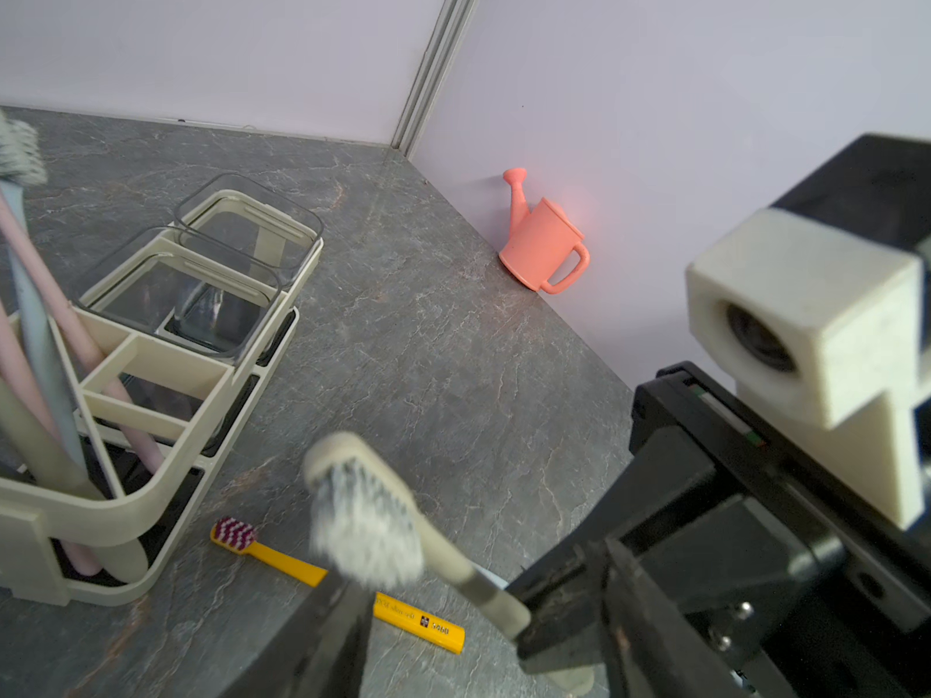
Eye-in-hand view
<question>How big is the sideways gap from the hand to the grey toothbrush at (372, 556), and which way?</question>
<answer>Left 1.7 cm</answer>
